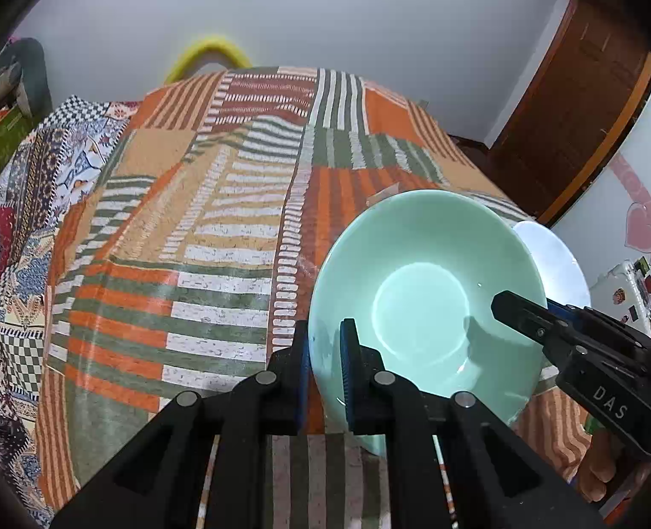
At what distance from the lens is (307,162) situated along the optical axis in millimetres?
309

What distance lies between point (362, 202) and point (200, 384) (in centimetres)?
20.3

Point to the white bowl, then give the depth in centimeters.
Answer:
(553, 258), 22.3 centimeters

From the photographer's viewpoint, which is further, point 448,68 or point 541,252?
point 448,68

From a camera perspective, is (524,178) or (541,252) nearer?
(541,252)

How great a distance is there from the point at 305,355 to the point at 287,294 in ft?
0.30

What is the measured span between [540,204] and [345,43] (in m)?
1.60

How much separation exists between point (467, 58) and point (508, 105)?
0.66m

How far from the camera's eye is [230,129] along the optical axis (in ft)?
1.20

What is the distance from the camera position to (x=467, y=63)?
3.571 ft

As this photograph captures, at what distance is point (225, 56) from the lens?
824 millimetres

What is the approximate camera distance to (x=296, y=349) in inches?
3.81

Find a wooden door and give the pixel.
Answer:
[578,104]

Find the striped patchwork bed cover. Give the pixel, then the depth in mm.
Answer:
(208, 240), 198 mm

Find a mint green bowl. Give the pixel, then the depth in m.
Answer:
[420,292], 0.153 m

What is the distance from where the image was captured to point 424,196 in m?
0.13

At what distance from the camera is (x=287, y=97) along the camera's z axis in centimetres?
40.5

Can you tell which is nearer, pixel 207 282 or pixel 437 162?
pixel 207 282

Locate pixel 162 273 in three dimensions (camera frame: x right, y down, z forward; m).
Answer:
(-0.128, 0.008, 0.176)

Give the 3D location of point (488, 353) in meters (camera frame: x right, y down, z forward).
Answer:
(0.106, 0.059, 0.140)

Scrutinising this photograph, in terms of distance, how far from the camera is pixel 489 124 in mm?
1593
